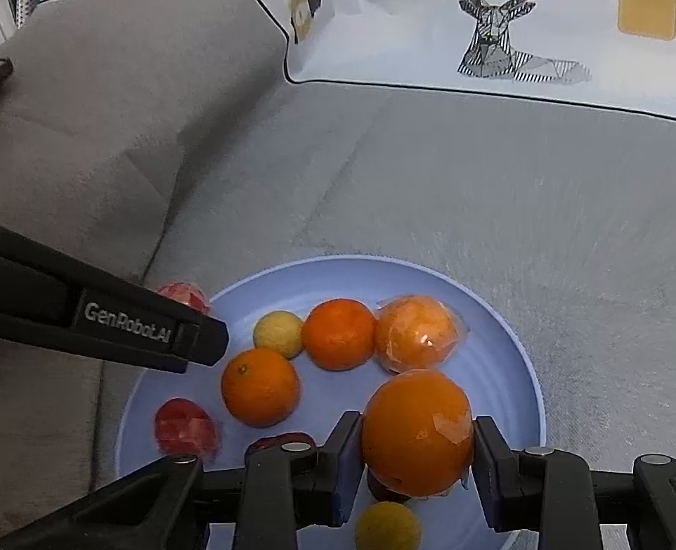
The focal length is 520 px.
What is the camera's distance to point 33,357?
27.0cm

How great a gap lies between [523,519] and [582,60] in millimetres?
468

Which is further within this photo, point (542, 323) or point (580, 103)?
point (580, 103)

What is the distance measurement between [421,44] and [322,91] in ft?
0.40

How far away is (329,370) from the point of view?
0.26 metres

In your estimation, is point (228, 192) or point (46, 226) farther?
point (228, 192)

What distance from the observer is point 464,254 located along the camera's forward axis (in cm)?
30.6

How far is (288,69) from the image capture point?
0.49 m

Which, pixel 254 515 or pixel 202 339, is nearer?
pixel 254 515

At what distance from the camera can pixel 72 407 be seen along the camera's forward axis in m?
0.27

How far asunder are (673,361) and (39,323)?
268 mm

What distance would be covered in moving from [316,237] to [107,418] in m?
0.17

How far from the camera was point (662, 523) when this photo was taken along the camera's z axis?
0.197 ft

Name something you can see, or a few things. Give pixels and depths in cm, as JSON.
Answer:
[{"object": "light blue plate", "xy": [509, 353], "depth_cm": 22.8}, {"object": "large orange", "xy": [417, 432], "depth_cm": 12.3}]

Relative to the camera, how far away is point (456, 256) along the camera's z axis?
0.31 metres

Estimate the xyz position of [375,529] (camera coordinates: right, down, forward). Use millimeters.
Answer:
(12, 99, 189)

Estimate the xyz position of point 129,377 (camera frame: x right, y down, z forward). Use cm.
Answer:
(-12.5, 5.8, 29.2)

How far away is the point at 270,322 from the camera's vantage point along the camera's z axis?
0.885 feet
